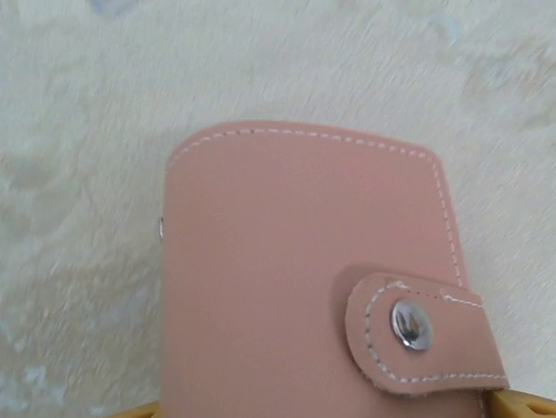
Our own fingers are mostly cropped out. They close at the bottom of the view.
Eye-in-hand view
In the wrist camera image, what side-to-side and up-down translation aligns the tool tip with the silver snap at (411, 327)?
0.013 metres to the right, then 0.029 metres up

What's the range from the camera to the silver snap at (411, 327)?
approximately 0.073 metres

